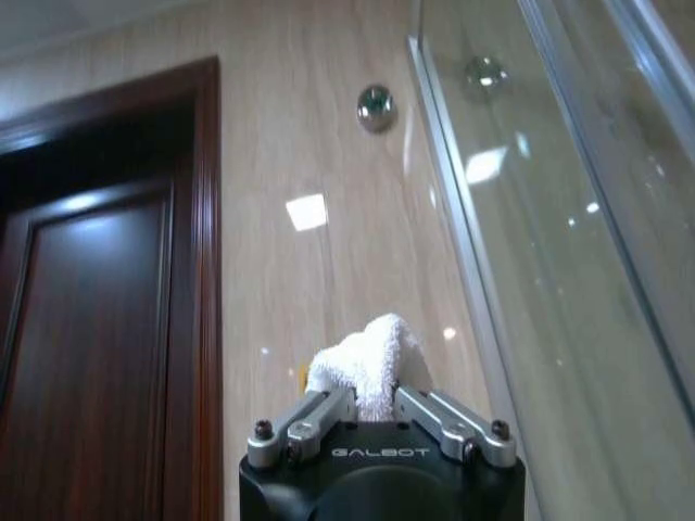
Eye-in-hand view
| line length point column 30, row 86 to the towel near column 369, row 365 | 51 inches |
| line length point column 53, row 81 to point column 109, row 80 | 7 inches |
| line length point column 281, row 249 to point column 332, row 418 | 25 inches |
